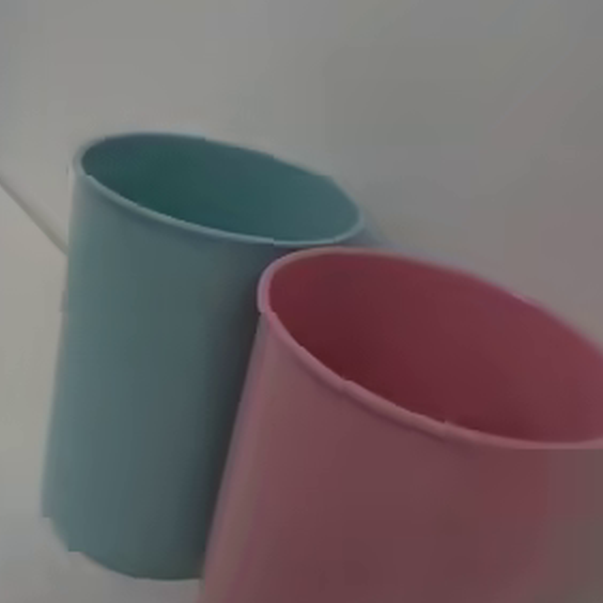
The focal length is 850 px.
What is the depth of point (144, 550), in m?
0.49
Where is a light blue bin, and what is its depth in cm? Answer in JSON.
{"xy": [159, 315], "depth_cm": 41.5}
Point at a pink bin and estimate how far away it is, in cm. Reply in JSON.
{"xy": [394, 480], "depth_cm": 30.9}
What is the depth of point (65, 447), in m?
0.49
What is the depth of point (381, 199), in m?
0.51
